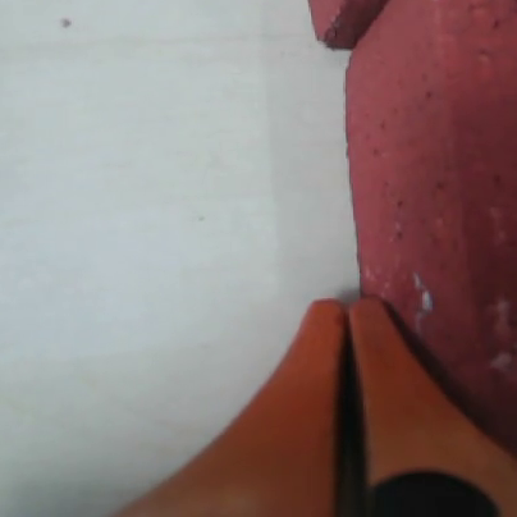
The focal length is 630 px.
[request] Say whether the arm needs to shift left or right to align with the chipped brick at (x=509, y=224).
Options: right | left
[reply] right
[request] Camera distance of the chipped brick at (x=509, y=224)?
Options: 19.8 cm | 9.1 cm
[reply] 9.1 cm
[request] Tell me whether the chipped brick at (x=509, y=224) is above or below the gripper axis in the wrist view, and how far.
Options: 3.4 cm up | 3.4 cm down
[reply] 3.4 cm up
